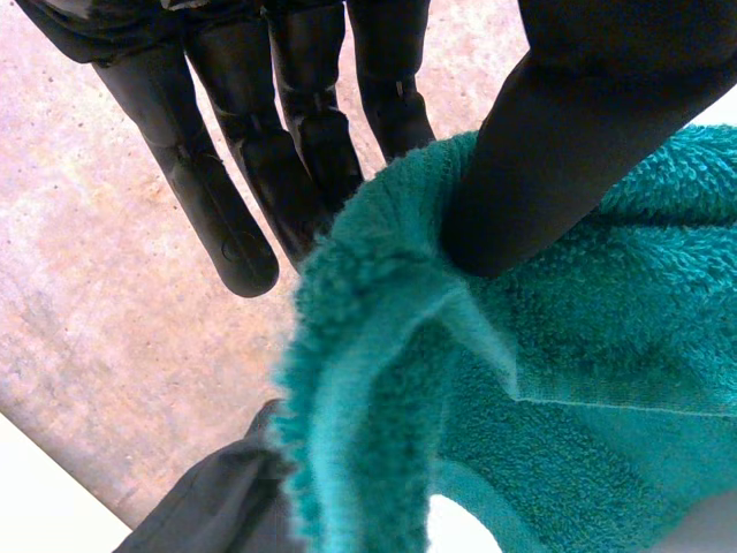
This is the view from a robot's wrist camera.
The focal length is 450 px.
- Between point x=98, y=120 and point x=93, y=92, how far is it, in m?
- about 0.03 m
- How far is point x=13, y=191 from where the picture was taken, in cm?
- about 55 cm
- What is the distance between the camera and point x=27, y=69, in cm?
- about 54 cm
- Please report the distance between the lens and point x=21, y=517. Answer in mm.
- about 507 mm
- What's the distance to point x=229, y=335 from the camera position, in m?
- about 0.60 m
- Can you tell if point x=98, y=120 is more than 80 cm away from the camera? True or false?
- false
